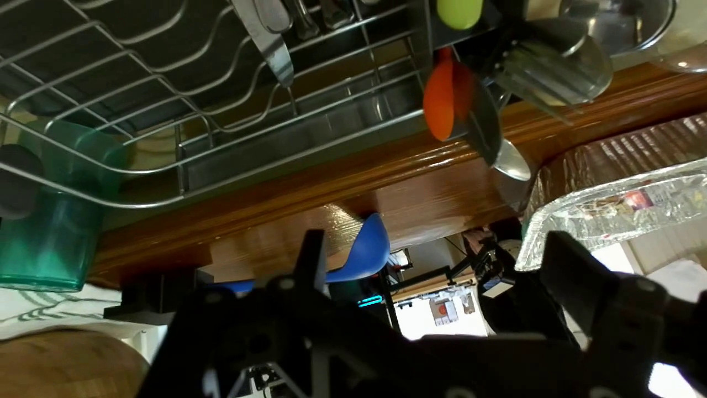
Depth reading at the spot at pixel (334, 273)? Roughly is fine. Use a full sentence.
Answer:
From the viewpoint of this photo, the spot at pixel (334, 273) is 436 mm away.
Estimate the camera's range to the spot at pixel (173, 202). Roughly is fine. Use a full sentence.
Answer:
The camera sees the spot at pixel (173, 202) at a depth of 402 mm.
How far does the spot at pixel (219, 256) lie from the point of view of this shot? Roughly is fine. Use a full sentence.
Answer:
The spot at pixel (219, 256) appears at a camera distance of 451 mm.
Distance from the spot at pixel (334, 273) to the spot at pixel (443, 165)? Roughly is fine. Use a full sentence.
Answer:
The spot at pixel (443, 165) and the spot at pixel (334, 273) sit about 163 mm from each other.
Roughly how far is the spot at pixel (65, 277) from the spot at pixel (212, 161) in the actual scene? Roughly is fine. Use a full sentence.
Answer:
As the crow flies, the spot at pixel (65, 277) to the spot at pixel (212, 161) is 158 mm.
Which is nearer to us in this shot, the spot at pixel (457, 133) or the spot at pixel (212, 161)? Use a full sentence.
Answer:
The spot at pixel (457, 133) and the spot at pixel (212, 161) differ in depth, and the closer of them is the spot at pixel (457, 133).
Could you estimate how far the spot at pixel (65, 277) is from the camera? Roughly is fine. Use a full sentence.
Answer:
Looking through the camera, the spot at pixel (65, 277) is about 347 mm away.
